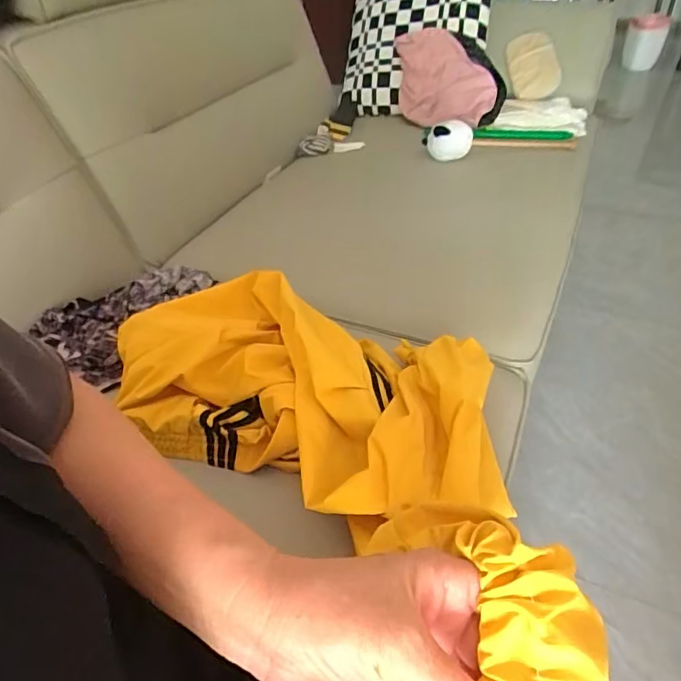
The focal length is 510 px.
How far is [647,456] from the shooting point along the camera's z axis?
1.040 meters

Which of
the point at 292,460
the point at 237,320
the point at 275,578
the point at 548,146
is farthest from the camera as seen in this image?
the point at 548,146

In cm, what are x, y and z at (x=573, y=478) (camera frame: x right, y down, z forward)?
(47.1, 27.9, 102.5)

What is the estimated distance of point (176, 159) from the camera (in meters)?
1.081

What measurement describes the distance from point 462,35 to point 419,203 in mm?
540

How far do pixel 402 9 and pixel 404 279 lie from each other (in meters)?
0.804

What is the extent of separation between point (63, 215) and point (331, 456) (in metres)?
0.455

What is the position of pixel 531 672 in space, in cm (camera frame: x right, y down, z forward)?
(7.9, 13.8, 21.2)

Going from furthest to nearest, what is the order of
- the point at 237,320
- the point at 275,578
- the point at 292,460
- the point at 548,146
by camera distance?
1. the point at 548,146
2. the point at 237,320
3. the point at 292,460
4. the point at 275,578

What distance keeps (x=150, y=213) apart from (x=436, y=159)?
671 mm

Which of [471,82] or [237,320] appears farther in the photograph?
[471,82]

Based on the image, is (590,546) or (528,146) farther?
(528,146)

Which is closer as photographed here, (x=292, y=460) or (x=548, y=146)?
(x=292, y=460)

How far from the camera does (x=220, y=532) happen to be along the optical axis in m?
0.246

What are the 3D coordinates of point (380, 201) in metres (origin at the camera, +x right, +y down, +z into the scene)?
(0.103, -0.359, 1.314)

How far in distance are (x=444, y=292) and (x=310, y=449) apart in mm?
955

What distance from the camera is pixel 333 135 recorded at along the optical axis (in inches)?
54.37

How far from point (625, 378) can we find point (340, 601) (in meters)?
1.183

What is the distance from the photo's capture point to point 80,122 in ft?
2.812

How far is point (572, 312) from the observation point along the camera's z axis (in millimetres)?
1415

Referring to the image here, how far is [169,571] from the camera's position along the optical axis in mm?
248

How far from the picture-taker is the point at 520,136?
127.7cm

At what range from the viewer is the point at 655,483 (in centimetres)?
99.3
